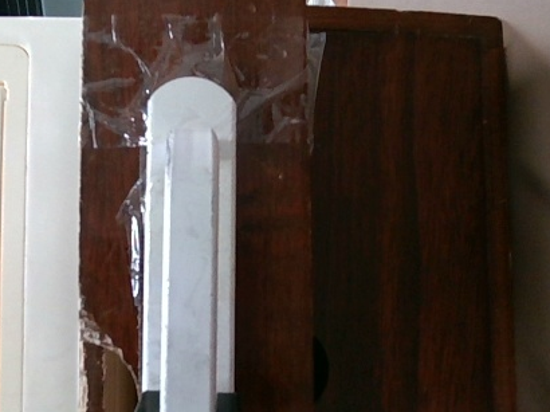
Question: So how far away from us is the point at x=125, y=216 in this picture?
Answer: 17.2 cm

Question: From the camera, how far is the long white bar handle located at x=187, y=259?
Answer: 13.7 cm

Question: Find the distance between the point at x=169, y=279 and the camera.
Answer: 13.5 cm

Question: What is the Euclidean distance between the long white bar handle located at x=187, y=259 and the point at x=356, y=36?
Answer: 17.4 cm

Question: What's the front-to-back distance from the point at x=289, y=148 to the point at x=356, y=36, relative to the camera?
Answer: 8.3 cm

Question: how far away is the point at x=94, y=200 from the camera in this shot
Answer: 17.1 cm

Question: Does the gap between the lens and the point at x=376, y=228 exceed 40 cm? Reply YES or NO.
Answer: NO

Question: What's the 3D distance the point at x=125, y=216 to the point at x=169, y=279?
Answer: 4.6 cm

